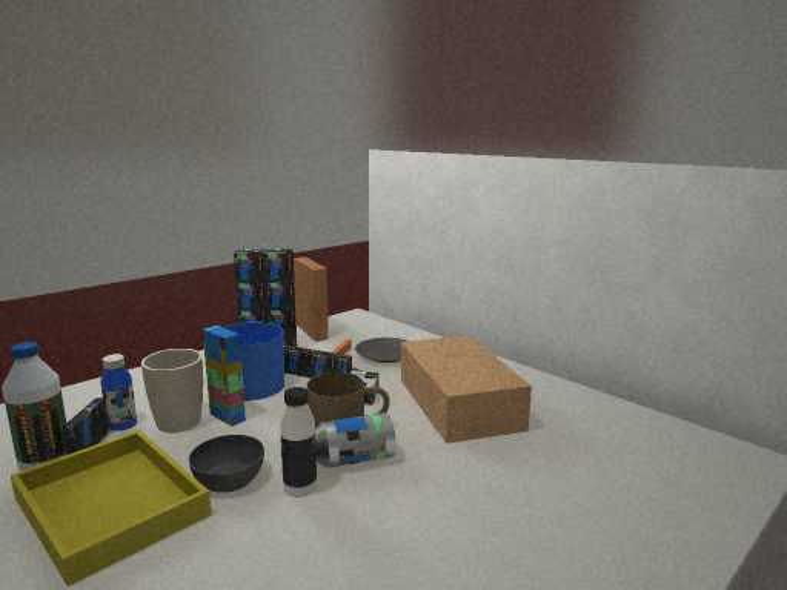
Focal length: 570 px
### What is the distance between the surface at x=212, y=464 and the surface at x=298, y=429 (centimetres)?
18 cm

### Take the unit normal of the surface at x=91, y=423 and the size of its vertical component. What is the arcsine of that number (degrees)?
1 degree

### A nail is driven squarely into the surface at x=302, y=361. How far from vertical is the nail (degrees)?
89 degrees

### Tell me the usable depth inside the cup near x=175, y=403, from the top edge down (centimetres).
10 cm

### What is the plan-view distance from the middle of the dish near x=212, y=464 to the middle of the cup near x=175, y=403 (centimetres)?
20 cm

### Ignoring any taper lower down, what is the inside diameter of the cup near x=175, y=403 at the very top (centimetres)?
8 cm

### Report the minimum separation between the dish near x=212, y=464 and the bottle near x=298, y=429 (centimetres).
3 cm

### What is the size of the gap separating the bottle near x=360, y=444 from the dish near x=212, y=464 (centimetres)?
4 cm

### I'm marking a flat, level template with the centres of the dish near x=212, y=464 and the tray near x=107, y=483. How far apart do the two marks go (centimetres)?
15 cm

